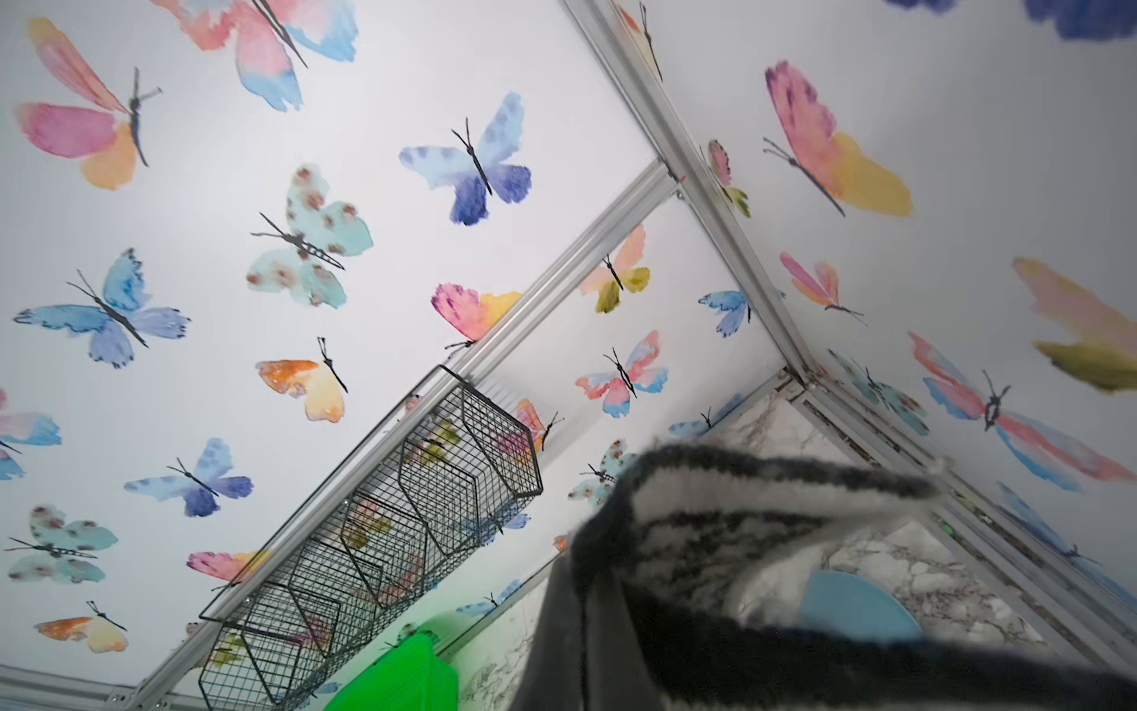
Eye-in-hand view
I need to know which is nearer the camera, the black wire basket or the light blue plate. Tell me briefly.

The light blue plate is nearer the lens.

